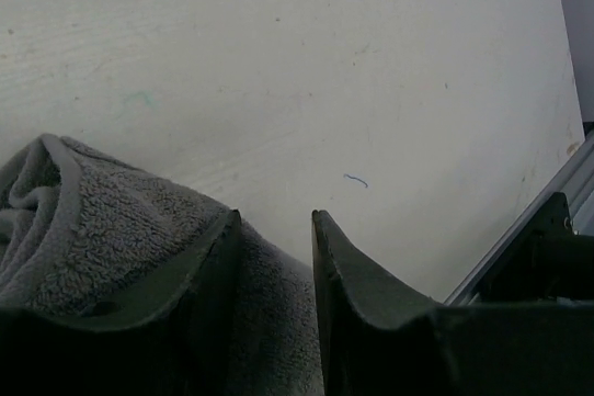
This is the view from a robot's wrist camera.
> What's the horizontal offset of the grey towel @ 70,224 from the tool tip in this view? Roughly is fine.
6 centimeters to the left
